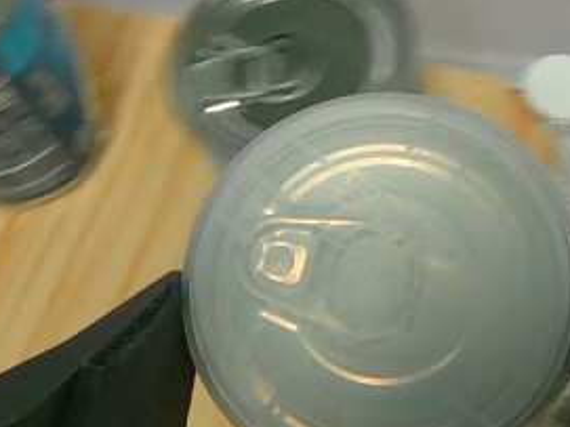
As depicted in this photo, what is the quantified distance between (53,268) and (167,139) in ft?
0.257

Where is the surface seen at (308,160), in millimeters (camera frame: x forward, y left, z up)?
(139, -4, 9)

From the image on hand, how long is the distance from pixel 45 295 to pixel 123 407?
0.291m

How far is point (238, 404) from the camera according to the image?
0.128 m

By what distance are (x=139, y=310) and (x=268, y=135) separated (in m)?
0.040

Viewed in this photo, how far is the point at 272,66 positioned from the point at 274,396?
16.9 cm

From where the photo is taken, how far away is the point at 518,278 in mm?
126

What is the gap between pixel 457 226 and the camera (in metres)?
0.129

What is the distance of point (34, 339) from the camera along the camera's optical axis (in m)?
0.375

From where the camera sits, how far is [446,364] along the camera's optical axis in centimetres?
12.4

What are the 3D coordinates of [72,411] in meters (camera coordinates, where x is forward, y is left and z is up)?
(0.090, 0.022, -0.020)

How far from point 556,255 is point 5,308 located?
0.306 meters

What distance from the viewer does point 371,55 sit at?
26.9cm

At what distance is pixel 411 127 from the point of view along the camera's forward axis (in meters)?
0.137

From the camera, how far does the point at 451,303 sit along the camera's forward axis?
0.125 m

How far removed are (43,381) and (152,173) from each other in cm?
31.0

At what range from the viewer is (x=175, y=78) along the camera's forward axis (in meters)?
0.284

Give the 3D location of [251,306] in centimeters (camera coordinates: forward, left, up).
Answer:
(13.1, 0.5, -1.4)
